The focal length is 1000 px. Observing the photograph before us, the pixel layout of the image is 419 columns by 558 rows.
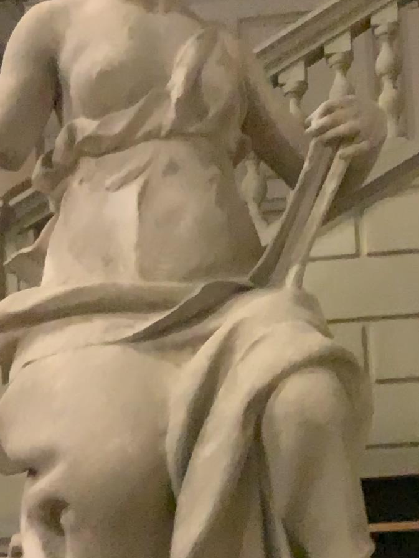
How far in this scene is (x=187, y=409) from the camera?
8.28 feet

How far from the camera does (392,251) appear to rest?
456cm

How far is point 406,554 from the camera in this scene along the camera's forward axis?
391 centimetres

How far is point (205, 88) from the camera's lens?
127 inches

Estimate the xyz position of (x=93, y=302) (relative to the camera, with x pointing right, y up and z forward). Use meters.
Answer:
(-0.33, -0.07, 2.93)

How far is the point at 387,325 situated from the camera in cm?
453

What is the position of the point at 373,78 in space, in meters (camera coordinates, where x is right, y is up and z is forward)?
(0.80, 0.97, 4.87)

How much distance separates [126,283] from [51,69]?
759mm

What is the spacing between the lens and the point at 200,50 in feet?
10.7

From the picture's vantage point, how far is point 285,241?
2.93 meters

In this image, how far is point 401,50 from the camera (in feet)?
15.9

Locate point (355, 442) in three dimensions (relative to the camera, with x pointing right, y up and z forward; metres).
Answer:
(0.44, -0.49, 2.95)

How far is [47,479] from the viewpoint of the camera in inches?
105
